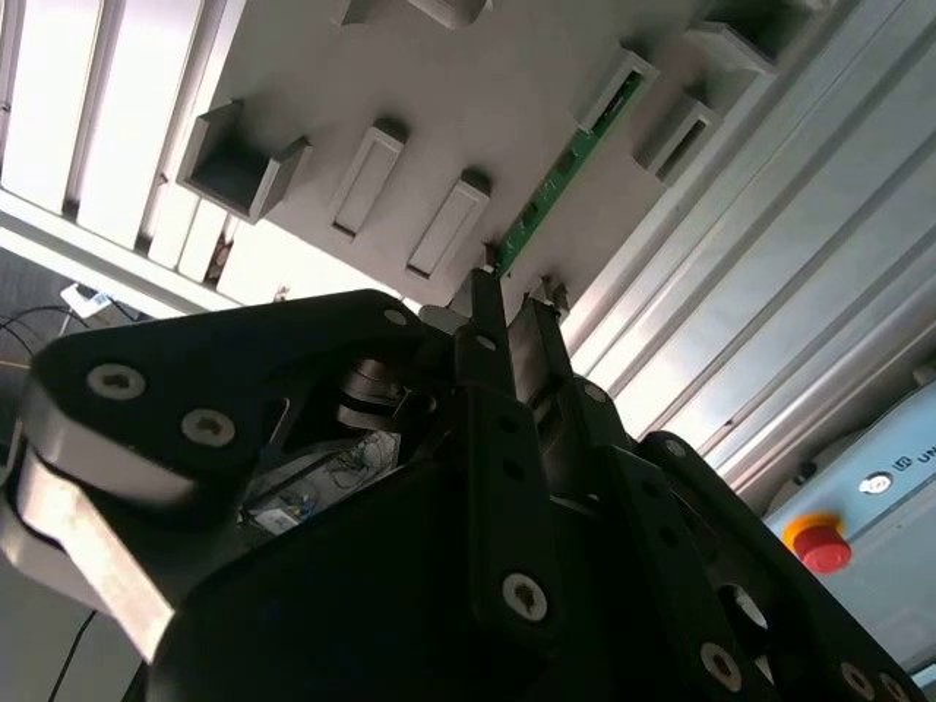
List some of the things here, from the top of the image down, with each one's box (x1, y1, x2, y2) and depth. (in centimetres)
green circuit board: [497, 72, 645, 276], 26.4 cm
red emergency stop button: [793, 524, 853, 575], 33.5 cm

